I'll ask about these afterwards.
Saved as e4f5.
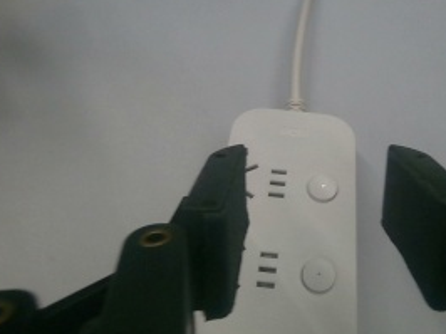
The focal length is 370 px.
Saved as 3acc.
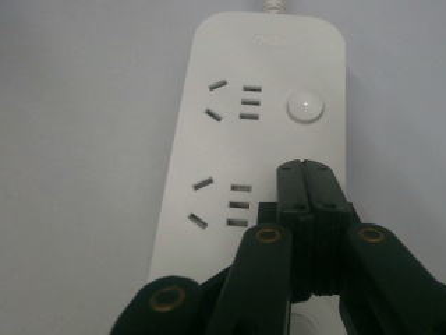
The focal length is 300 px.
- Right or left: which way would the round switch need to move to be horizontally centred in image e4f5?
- left
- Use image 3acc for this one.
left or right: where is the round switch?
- right
